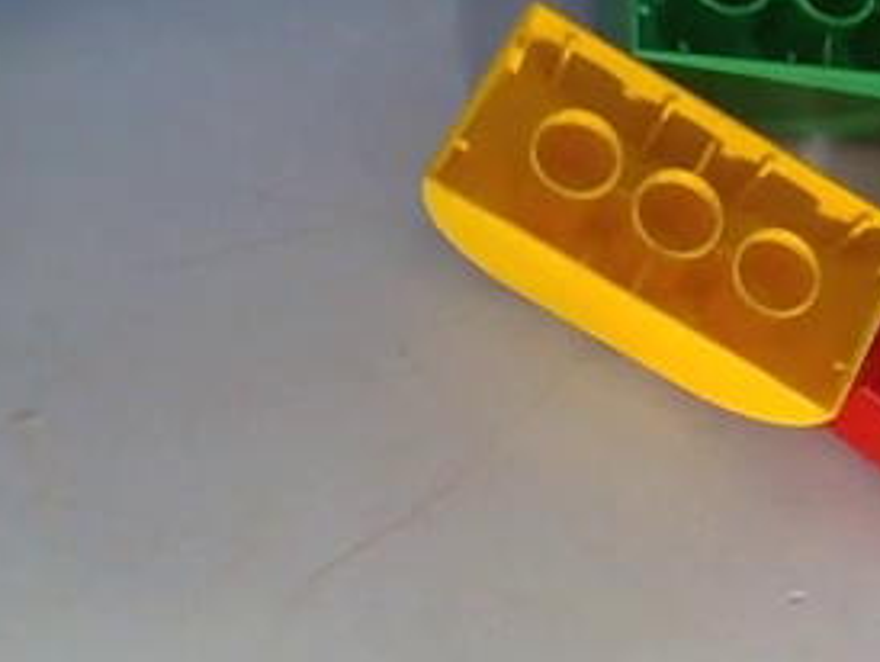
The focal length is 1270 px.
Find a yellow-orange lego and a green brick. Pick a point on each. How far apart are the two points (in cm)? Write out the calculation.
Yellow-orange lego: at (624, 204), depth ≈ 17.2 cm
Green brick: at (843, 11), depth ≈ 19.0 cm
Difference in the image plane ≈ 4.7 cm
Depth difference = 19.0 - 17.2 = 1.8 cm
Straight-line distance = √(difference in the image plane² + depth difference²) = √(4.7² + 1.8²) = 5.0 cm
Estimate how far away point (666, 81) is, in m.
0.174
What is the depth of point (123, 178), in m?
0.178
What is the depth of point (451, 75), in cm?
19.2
